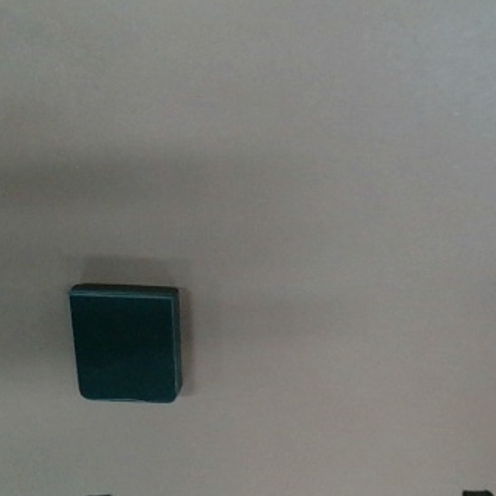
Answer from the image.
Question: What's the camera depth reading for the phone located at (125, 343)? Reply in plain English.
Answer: Depth: 0.402 m.

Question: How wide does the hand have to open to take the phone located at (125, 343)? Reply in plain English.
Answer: Somewhere near 0.073 m.

